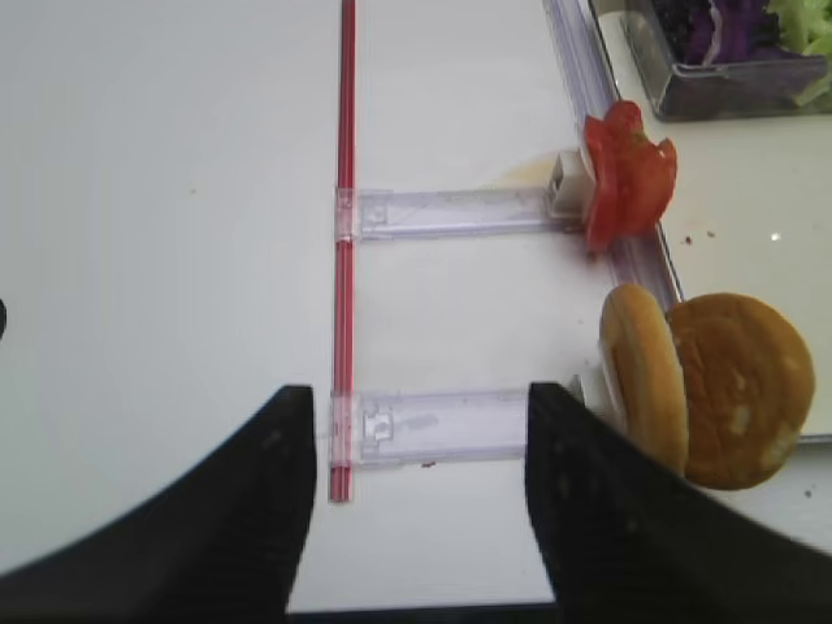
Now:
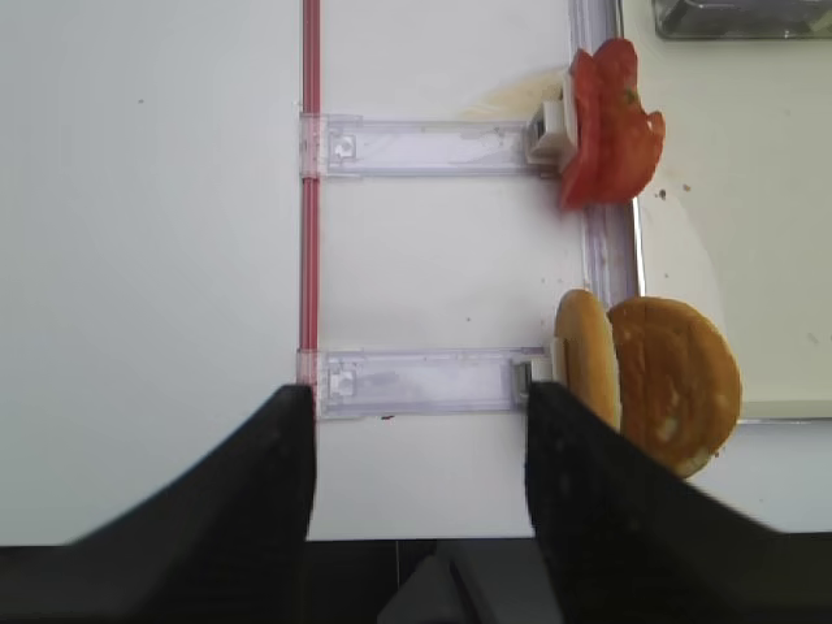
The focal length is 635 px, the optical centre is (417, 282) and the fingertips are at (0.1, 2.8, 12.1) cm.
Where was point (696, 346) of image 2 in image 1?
[750, 319]
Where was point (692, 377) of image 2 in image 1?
[753, 352]
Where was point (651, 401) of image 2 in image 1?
[716, 394]
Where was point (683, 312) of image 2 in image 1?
[729, 296]
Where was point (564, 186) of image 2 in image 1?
[588, 226]
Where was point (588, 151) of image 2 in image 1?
[606, 182]
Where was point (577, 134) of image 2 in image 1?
[594, 170]
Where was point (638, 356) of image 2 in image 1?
[693, 355]
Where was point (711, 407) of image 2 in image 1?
[781, 374]
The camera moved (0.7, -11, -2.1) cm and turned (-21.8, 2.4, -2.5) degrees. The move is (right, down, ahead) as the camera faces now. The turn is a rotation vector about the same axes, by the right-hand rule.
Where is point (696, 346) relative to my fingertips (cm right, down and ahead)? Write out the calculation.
In image 1: (750, 319)
Lens distortion: small
Without the rotation = (750, 319) rotated by (21.8, -2.4, 2.5) degrees = (735, 87)
Parallax in y = 87 − 346 = -259 px
Pixels from centre = 87 − 282 = -195 px
Depth = (focal length × move down − pixels from centre × move ahead) / parallax = (635 × (-11) − (-195) × (-2.1)) / (-259) = (-6985 − 409.5) / (-259) = -7394.5 / (-259) = 28.6 cm
Right of the camera = (x − centre x) × depth / focal length = (696 − 417) × 28.6 / 635 = 12.6 cm
Down from the camera = (y − centre y) × depth / focal length = (346 − 282) × 28.6 / 635 = 2.9 cm
From the fingertips = (right, down, depth) − fingertips = (12.6, 2.9, 28.6) − (0.1, 2.8, 12.1) = (12.5, 0.1, 16.5) cm
Between the fingers? no
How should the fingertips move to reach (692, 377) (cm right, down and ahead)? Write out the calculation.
In image 1: (753, 352)
Lens distortion: small
Without the rotation = (753, 352) rotated by (21.8, -2.4, 2.5) degrees = (730, 121)
Parallax in y = 121 − 377 = -256 px
Pixels from centre = 121 − 282 = -161 px
Depth = (focal length × move down − pixels from centre × move ahead) / parallax = (635 × (-11) − (-161) × (-2.1)) / (-256) = (-6985 − 338.1) / (-256) = -7323.1 / (-256) = 28.6 cm
Right of the camera = (x − centre x) × depth / focal length = (692 − 417) × 28.6 / 635 = 12.4 cm
Down from the camera = (y − centre y) × depth / focal length = (377 − 282) × 28.6 / 635 = 4.3 cm
From the fingertips = (right, down, depth) − fingertips = (12.4, 4.3, 28.6) − (0.1, 2.8, 12.1) = (12.3, 1.5, 16.5) cm
Between the fingers? no
